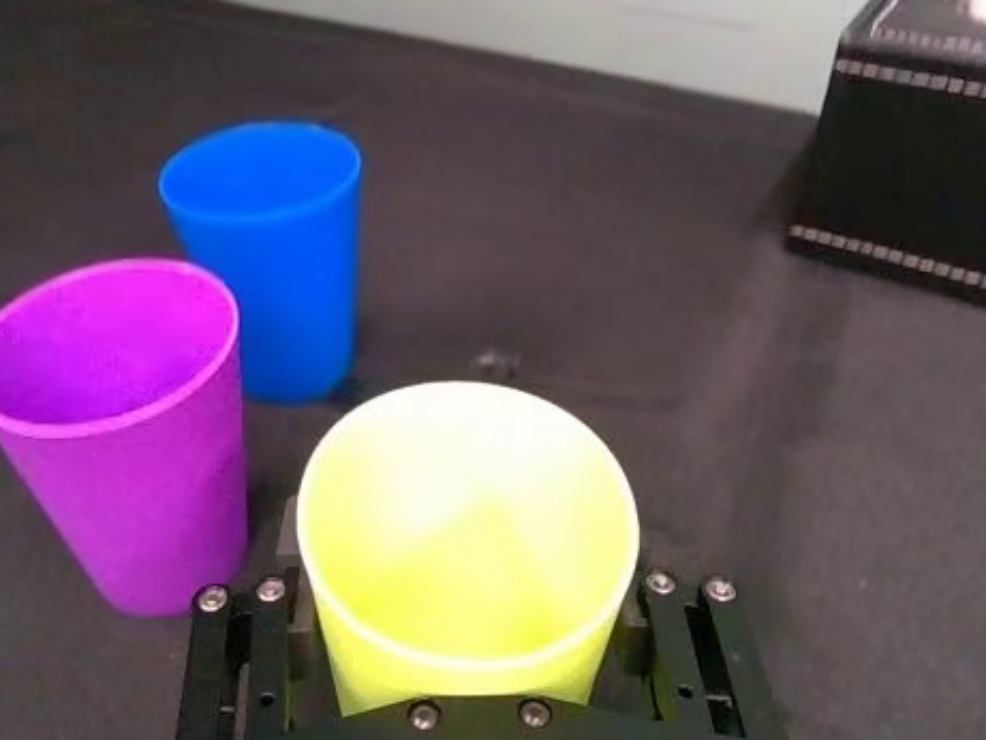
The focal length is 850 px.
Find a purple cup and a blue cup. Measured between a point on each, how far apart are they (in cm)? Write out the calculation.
Purple cup: pixel (120, 422), depth ~ 17.6 cm
Blue cup: pixel (264, 251), depth ~ 24.8 cm
Gap across the image ~ 4.1 cm
Depth gap = 24.8 - 17.6 = 7.2 cm
Straight-line distance = sqrt(gap across the image**2 + depth gap**2) = sqrt(4.1**2 + 7.2**2) = 8.3 cm
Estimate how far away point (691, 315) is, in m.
0.328
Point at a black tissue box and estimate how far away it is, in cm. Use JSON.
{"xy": [963, 137], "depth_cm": 29.8}
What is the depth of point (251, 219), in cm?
24.2
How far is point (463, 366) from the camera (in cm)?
31.0
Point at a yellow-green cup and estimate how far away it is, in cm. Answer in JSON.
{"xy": [467, 540], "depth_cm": 17.9}
